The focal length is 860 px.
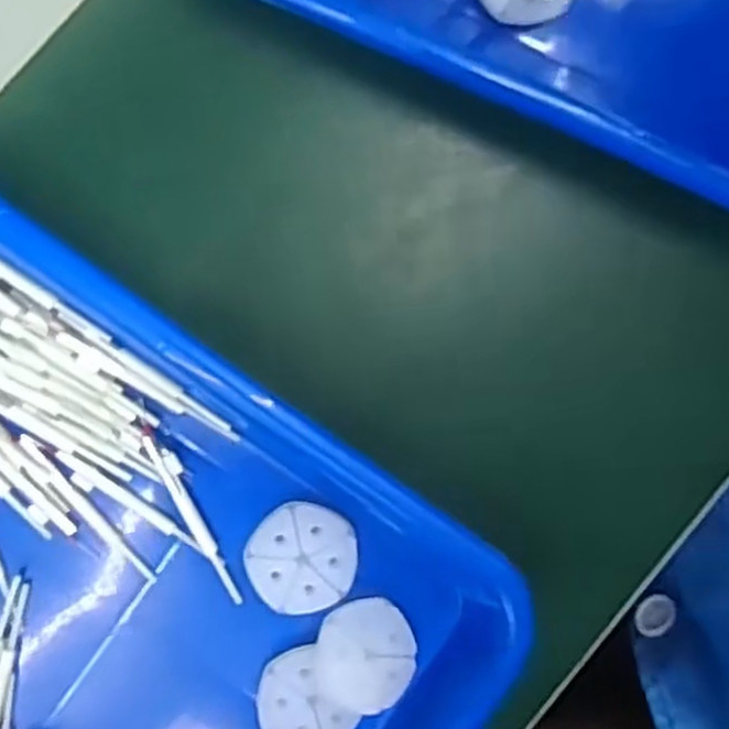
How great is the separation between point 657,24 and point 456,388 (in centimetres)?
22.0

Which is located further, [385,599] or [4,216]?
[385,599]

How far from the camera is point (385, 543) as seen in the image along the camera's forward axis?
1.004 ft

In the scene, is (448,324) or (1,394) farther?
(448,324)

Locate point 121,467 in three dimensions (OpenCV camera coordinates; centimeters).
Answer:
(-8.3, 3.5, 29.6)

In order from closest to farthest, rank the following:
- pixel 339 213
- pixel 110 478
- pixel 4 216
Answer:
pixel 4 216 < pixel 110 478 < pixel 339 213

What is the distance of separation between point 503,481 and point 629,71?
0.754ft

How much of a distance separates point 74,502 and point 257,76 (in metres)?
0.16

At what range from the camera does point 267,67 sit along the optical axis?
0.31 m

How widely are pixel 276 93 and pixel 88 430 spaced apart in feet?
0.45

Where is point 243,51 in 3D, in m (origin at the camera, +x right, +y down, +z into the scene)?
(-0.042, -0.110, 0.306)

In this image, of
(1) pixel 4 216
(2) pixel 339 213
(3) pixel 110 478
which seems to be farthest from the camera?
(2) pixel 339 213

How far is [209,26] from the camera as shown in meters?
0.30

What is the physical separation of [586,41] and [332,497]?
27.6cm

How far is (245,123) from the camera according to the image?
0.31m

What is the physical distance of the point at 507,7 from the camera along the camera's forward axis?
308mm

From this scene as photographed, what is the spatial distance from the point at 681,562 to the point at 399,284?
0.17 m

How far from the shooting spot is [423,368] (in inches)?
13.41

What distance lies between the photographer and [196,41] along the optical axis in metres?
0.30

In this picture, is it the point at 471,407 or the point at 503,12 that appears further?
the point at 471,407

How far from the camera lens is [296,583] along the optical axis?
0.997 feet

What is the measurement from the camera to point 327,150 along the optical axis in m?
0.32

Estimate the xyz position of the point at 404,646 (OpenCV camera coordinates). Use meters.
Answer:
(0.014, 0.101, 0.308)
